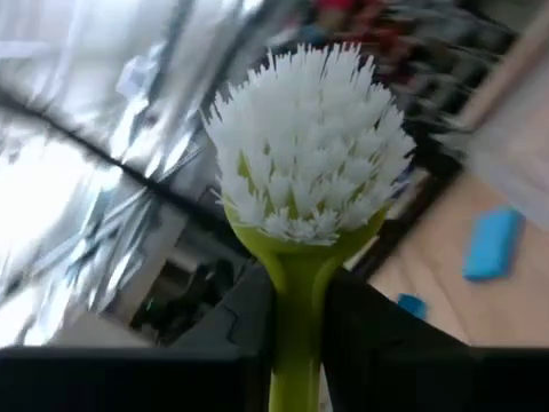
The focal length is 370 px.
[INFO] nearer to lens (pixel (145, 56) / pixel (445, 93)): Pixel (445, 93).
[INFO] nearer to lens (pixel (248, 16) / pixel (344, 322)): Pixel (344, 322).
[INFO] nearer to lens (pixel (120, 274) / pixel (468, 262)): Pixel (468, 262).
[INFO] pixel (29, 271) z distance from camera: 358 centimeters.
